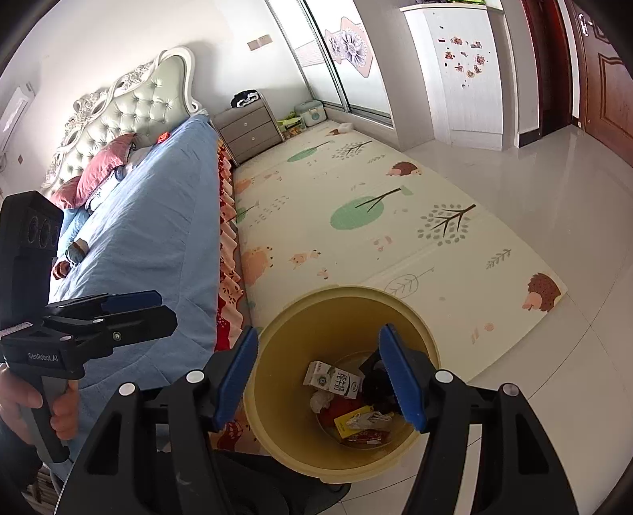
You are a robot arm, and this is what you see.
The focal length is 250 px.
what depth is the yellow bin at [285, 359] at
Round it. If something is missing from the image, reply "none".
About 41cm.
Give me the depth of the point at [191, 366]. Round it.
About 29cm.
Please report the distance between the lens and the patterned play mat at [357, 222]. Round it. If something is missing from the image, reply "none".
About 86cm.
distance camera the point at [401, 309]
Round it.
About 32cm.
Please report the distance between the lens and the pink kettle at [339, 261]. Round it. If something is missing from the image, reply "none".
none
